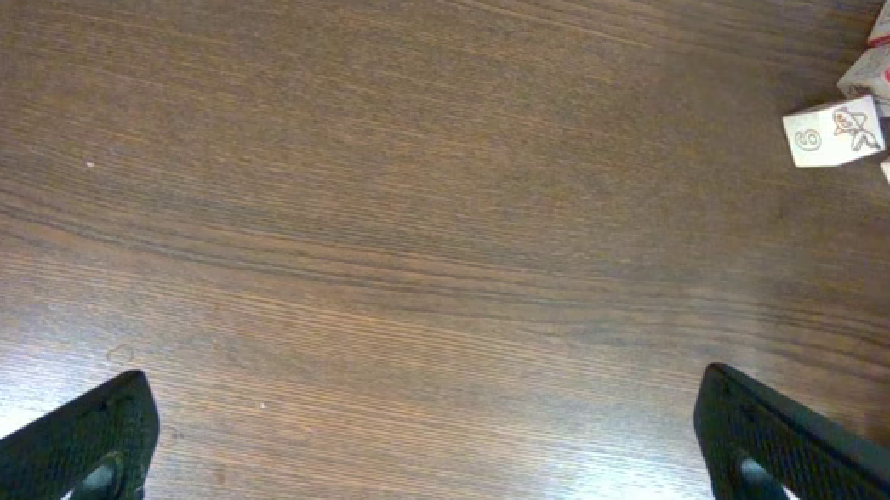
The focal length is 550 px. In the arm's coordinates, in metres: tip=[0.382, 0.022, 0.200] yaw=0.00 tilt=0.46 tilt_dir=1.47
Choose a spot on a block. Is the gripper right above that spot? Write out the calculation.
Block: pixel (834, 131)
Spot straight below the gripper: (408, 263)
Gap right in the image ≈ 0.222 m
Gap up in the image ≈ 0.075 m
Image right, in the arm's axes = (cos(yaw), sin(yaw)) = (cos(0.00), sin(0.00)) = (1.000, 0.000)
Image up, in the arm's axes = (-sin(yaw), cos(yaw)) = (0.000, 1.000)
Move = gap right * image right + gap up * image up = 0.222 * (1.000, 0.000) + 0.075 * (0.000, 1.000) = (0.222, 0.075) m
Target = tip + move = (0.382, 0.022) + (0.222, 0.075) = (0.604, 0.097) m
Distance to move = sqrt(0.222^2 + 0.075^2) = 0.234 m
Lined up (within 0.02 m)? 0.234 >= 0.02, so no
